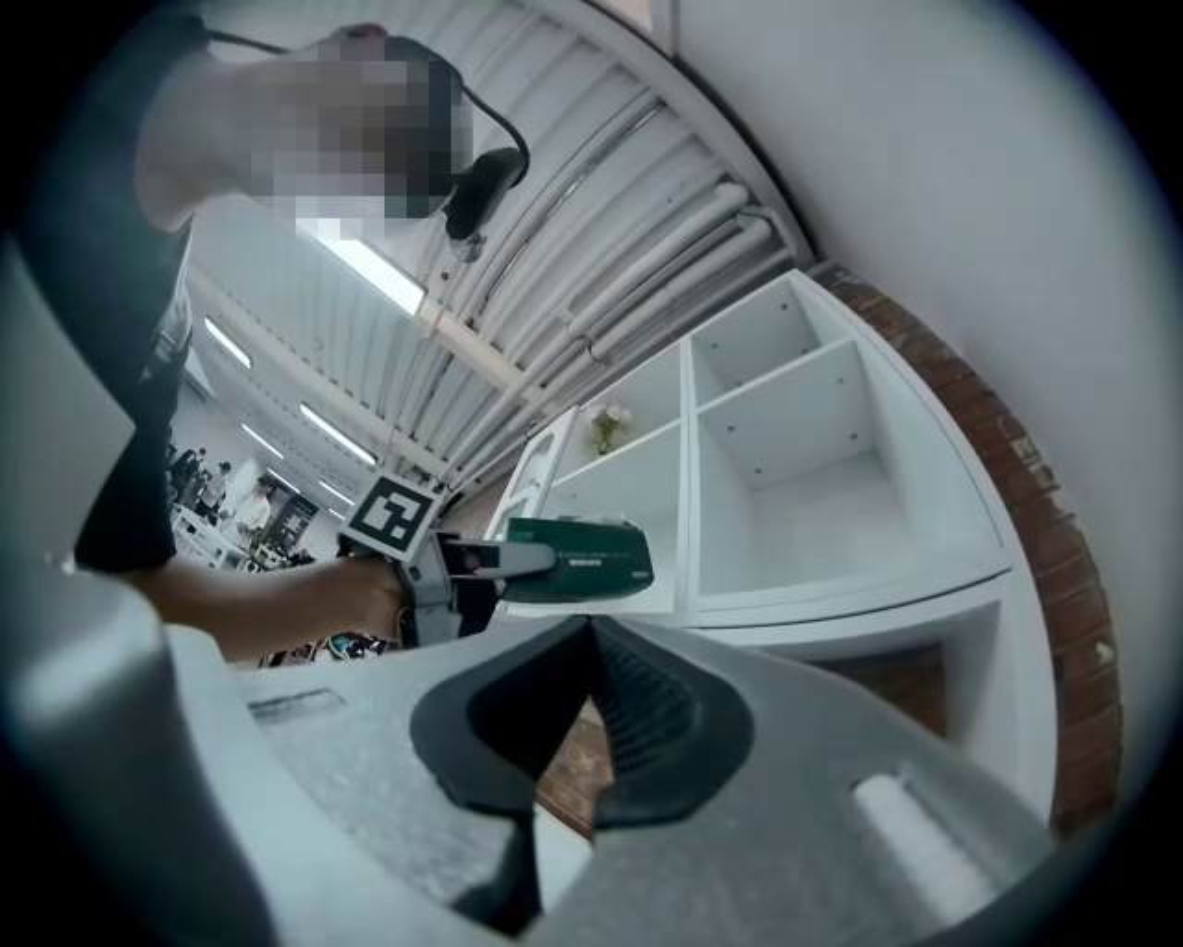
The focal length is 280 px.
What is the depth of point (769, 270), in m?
0.92
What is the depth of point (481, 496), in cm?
278.2
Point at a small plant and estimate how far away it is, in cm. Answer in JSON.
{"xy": [610, 422], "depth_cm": 82.7}
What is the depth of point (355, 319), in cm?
188.4
